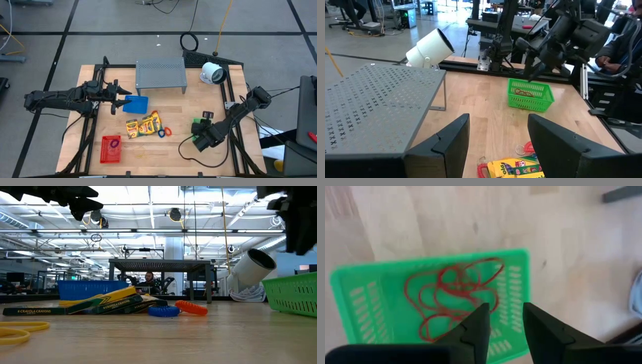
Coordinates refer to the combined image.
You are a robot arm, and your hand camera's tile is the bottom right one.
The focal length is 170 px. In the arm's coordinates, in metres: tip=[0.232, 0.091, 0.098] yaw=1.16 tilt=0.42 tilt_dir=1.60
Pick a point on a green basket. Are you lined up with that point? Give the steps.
Green basket: at (426, 305)
Where the gripper would land: (466, 281)
Gap right in the image ≈ -0.047 m
Gap up in the image ≈ -0.025 m
Image right, in the arm's axes = (cos(yaw), sin(yaw)) = (cos(1.16), sin(1.16)) = (0.399, 0.917)
Image up, in the arm's axes = (-sin(yaw), cos(yaw)) = (-0.917, 0.399)
Move = gap right × image right + gap up × image up = -0.047 × (0.399, 0.917) + (-0.025) × (-0.917, 0.399) = (0.004, -0.053) m
Goal = tip + move = (0.232, 0.091) + (0.004, -0.053) = (0.236, 0.038) m
Length of the move = √(0.004² + (-0.053)²) = 0.053 m
Lined up (within 0.02 m)? 0.053 ≥ 0.02, so no
